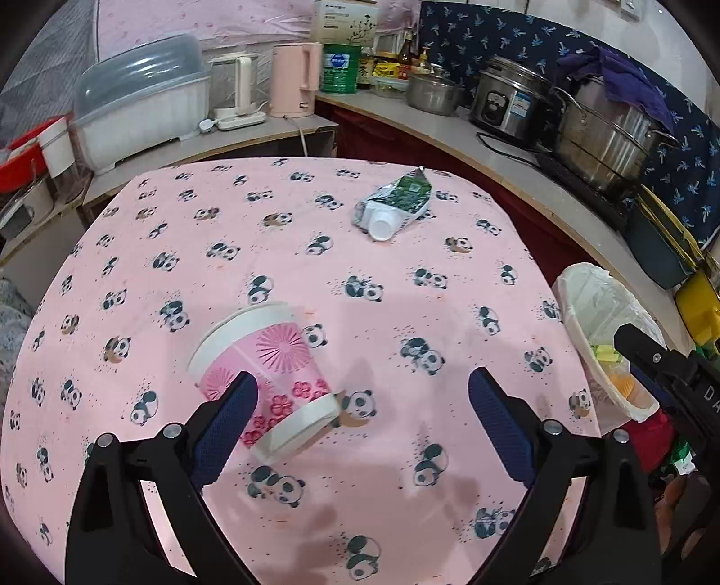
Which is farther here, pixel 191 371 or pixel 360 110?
pixel 360 110

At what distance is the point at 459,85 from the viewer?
0.65 m

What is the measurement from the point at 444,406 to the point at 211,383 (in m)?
0.17

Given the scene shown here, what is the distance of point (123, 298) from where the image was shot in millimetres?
212

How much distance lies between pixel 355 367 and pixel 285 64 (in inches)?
31.81

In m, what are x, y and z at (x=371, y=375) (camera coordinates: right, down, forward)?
(0.008, 0.063, 0.202)

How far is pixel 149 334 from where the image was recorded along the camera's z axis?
19.2cm

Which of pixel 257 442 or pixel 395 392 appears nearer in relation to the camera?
pixel 257 442

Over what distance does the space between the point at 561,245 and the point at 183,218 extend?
608 mm

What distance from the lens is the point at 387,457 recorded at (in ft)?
0.54

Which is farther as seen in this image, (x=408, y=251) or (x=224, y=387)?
(x=408, y=251)

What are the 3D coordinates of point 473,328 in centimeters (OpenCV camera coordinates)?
(10.4, 3.4, 24.1)

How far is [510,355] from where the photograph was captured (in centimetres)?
22.3

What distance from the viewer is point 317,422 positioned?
0.475ft

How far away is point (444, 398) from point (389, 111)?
0.71 m

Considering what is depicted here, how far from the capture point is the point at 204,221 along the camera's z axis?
29.9 centimetres

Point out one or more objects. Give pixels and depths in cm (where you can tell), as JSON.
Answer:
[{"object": "white cap", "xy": [382, 225], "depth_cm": 28.3}, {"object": "tall pink kettle", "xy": [295, 79], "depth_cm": 59.8}, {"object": "clear grey lid", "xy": [141, 74]}, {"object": "small steel cooker", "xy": [509, 106], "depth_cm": 57.4}, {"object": "big steel pot", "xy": [603, 131]}]

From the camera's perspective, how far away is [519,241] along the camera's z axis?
0.34 m
